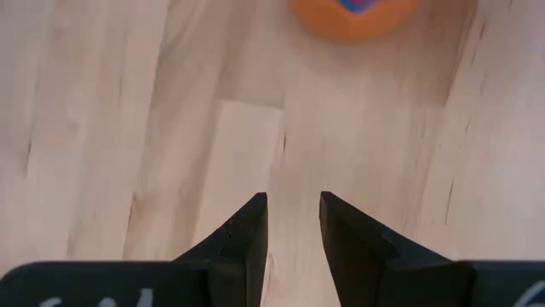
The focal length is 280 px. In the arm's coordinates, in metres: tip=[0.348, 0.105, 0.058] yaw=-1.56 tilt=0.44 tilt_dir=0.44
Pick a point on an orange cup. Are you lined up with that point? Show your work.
Orange cup: pixel (341, 25)
Where the gripper would land: (308, 188)
Offset right in the image ≈ 0.022 m
Offset up in the image ≈ 0.099 m
Image right, in the arm's axes = (cos(yaw), sin(yaw)) = (cos(-1.56), sin(-1.56)) = (0.011, -1.000)
Image up, in the arm's axes = (-sin(yaw), cos(yaw)) = (1.000, 0.011)
Move = offset right × image right + offset up × image up = 0.022 × (0.011, -1.000) + 0.099 × (1.000, 0.011) = (0.099, -0.021) m
Goal = tip + move = (0.348, 0.105) + (0.099, -0.021) = (0.447, 0.084) m
Length of the move = √(0.099² + (-0.021)²) = 0.101 m
Lined up (within 0.02 m)? 0.101 ≥ 0.02, so no
